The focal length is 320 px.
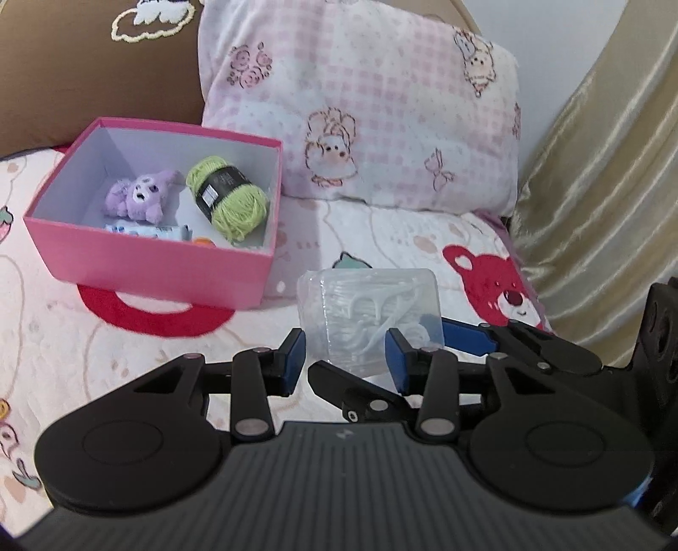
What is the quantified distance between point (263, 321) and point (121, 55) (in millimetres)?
496

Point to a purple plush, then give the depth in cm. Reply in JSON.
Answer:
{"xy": [140, 197], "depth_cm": 35.3}

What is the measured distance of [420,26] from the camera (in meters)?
0.44

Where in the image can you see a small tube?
(148, 231)

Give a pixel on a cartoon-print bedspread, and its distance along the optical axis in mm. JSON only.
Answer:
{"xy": [382, 237], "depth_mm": 511}

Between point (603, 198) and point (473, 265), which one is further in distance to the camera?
point (603, 198)

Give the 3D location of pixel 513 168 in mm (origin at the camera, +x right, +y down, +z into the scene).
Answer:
(382, -206, 610)

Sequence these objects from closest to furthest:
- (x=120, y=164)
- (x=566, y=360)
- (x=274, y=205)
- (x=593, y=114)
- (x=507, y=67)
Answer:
(x=566, y=360), (x=274, y=205), (x=120, y=164), (x=507, y=67), (x=593, y=114)

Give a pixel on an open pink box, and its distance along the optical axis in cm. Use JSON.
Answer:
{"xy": [148, 263], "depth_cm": 27.3}

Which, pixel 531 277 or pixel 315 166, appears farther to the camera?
pixel 531 277

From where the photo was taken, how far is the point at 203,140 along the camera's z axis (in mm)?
384

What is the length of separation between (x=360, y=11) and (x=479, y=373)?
55.8 cm

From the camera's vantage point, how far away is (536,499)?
0.114 feet

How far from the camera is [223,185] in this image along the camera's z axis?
0.37 metres

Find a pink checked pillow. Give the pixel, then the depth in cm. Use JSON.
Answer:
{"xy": [360, 106], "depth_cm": 47.9}

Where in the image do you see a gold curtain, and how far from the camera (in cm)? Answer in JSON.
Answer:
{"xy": [593, 212], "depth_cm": 69.6}

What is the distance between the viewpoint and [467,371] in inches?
3.60

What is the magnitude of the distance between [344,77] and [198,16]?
27.6 centimetres

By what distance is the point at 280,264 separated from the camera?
0.42 meters

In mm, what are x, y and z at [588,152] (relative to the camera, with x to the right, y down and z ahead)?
(724, -321, 680)

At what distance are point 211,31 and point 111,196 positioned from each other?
0.961ft

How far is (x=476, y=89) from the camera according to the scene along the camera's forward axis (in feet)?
1.69

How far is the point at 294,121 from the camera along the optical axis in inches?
17.73
